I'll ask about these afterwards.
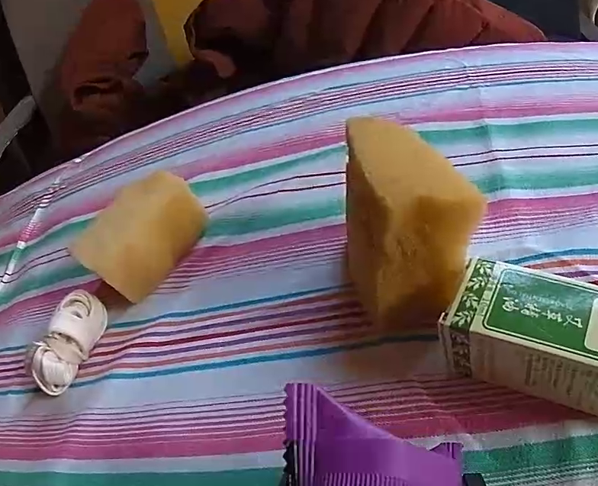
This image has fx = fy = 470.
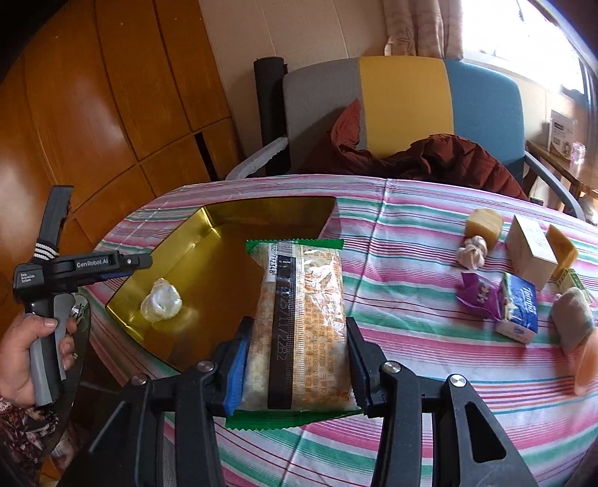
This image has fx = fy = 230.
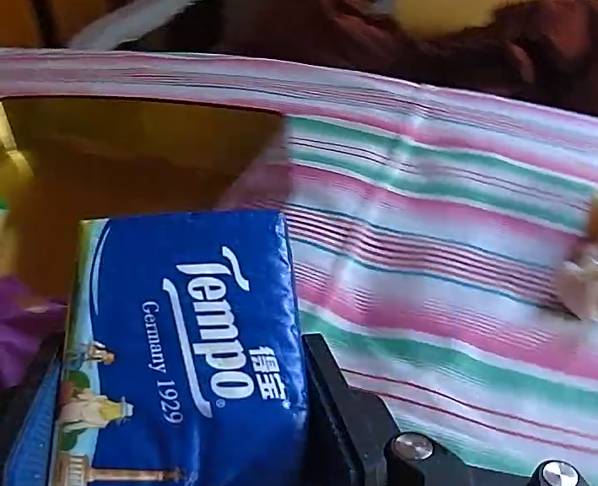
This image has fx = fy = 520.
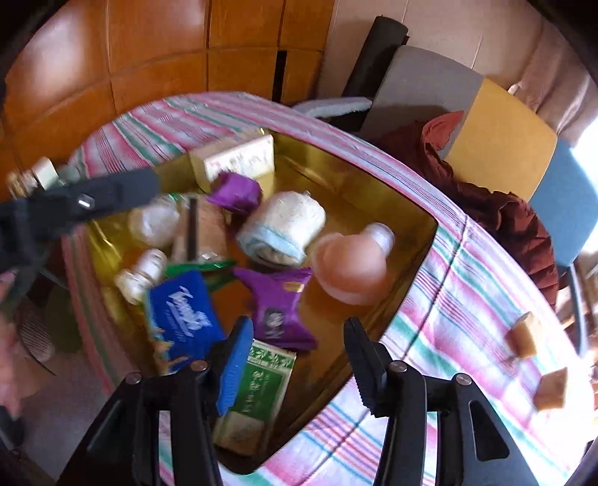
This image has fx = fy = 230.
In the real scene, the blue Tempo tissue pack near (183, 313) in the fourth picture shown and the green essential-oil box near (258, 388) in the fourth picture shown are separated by 72 millimetres, point to point.
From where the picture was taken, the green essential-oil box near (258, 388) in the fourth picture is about 118 millimetres away.
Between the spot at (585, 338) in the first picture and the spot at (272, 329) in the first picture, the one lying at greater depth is the spot at (272, 329) in the first picture.
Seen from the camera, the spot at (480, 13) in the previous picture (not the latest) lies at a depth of 847 millimetres.
